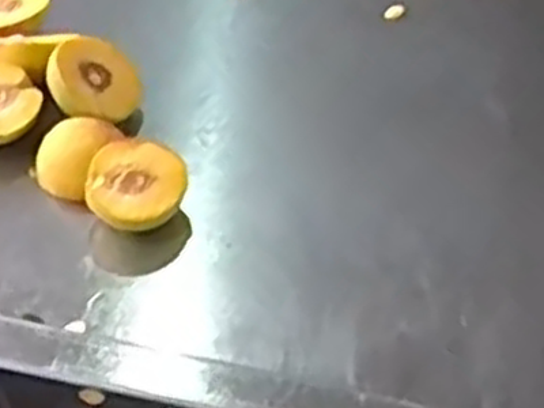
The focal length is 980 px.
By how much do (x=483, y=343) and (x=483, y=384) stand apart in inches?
1.01

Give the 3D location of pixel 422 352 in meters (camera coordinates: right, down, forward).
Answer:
(0.074, 0.074, 0.502)

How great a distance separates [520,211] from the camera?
1.881 feet

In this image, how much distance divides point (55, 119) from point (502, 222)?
0.272 metres

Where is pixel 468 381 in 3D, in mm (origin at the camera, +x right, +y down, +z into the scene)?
(94, 86, 489)

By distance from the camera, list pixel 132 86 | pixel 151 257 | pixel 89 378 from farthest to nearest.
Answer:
pixel 132 86, pixel 151 257, pixel 89 378

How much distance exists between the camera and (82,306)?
51.3cm

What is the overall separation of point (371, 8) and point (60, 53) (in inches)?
9.45

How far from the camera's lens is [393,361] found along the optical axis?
49.8 cm

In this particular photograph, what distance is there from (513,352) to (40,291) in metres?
0.245

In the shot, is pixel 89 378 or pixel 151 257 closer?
pixel 89 378

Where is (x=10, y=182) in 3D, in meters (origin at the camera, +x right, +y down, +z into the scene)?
(-0.160, -0.013, 0.586)

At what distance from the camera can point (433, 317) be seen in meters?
0.519

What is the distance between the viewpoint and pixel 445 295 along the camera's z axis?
1.742ft

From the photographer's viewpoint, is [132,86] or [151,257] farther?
[132,86]

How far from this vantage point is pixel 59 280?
0.524 meters

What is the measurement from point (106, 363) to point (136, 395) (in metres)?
0.022

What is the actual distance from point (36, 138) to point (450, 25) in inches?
11.99

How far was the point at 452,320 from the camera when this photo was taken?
0.518 metres

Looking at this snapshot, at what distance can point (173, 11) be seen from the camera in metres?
0.807

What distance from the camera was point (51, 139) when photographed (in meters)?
0.583

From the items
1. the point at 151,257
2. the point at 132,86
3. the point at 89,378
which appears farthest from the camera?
the point at 132,86
